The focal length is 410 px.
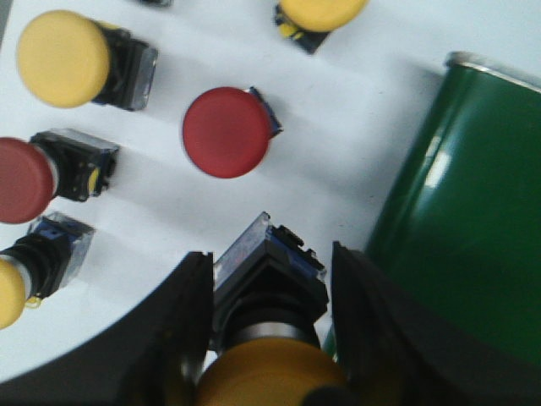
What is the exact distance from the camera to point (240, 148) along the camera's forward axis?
17.5cm

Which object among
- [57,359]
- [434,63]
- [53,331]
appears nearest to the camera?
[57,359]

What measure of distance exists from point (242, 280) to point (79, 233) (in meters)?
0.16

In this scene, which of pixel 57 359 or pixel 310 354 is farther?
pixel 310 354

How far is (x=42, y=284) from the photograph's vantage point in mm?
223

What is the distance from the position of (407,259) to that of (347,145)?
0.08m

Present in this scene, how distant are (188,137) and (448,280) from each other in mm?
131

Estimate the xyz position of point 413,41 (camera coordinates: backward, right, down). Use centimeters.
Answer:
(-23.1, 7.9, -7.9)

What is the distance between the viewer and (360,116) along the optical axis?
24.1 centimetres

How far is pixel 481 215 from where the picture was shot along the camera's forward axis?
18.1cm

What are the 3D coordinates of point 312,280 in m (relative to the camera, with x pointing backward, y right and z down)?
(-0.143, 0.014, 0.033)

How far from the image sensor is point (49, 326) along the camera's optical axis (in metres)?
0.28

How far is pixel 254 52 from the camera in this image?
0.783ft

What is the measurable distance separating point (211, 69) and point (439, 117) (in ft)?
0.43

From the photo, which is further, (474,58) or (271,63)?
(271,63)

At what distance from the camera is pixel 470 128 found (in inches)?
6.82

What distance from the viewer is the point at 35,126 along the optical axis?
254 mm

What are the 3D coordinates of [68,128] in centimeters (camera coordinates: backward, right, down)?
(-25.2, -12.2, -3.4)

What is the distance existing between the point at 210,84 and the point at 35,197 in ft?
0.36

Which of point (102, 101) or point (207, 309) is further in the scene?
point (102, 101)

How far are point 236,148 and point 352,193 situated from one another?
3.96 inches

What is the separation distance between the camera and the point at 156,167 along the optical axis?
10.02 inches

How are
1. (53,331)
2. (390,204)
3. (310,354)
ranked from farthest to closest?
(53,331)
(390,204)
(310,354)
